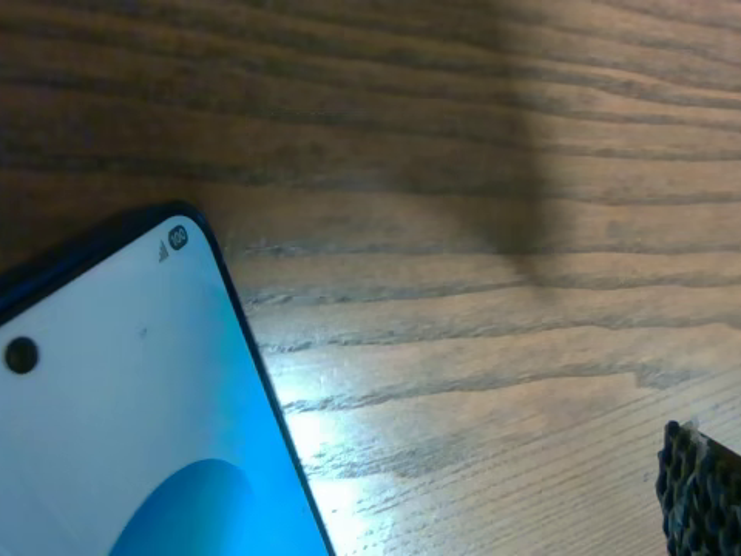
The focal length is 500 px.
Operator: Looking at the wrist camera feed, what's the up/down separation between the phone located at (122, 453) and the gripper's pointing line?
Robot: 1.5 cm up
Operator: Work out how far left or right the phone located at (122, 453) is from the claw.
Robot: 4.8 cm left
